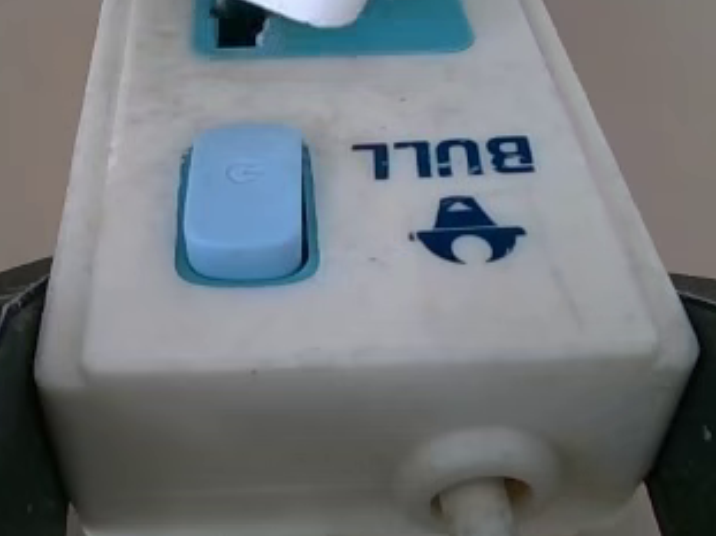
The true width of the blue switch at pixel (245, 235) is 11 mm.
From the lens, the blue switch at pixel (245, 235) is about 78 mm away.
